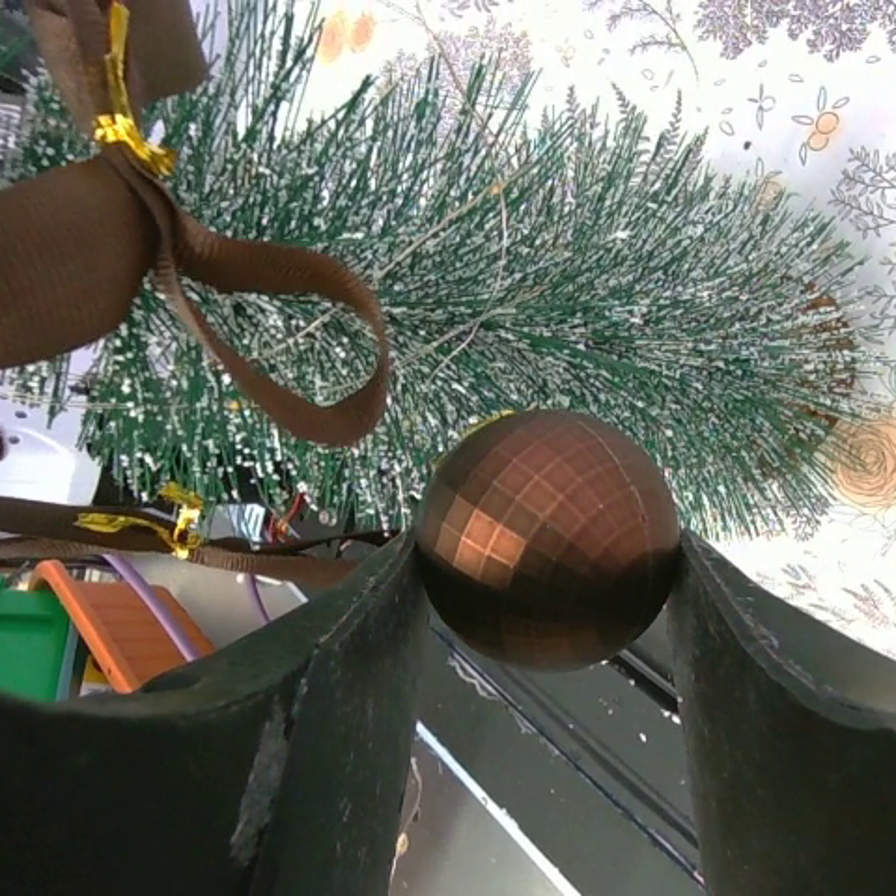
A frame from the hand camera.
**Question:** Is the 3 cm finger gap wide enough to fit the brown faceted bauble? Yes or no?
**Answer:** No

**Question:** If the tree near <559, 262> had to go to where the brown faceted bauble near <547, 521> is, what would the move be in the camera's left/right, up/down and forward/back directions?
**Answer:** Left by 0.2 cm, down by 6.0 cm and back by 6.6 cm

